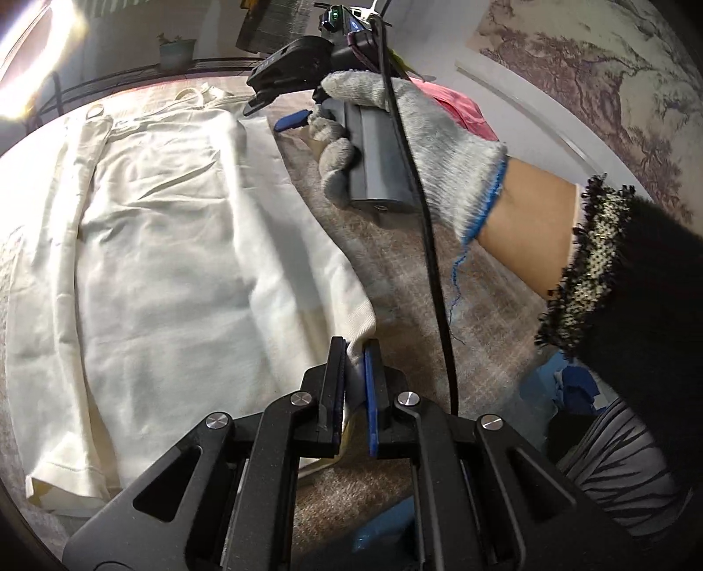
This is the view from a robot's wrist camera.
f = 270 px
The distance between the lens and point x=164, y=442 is 0.091 m.
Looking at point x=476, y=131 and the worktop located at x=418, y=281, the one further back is point x=476, y=131.
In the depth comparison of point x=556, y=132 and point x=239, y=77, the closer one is point x=239, y=77.
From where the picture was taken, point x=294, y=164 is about 0.247 m away.
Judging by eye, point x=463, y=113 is 0.401 m from the camera.
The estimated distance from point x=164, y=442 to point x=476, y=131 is 0.560 m.
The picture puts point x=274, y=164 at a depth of 0.228 m.
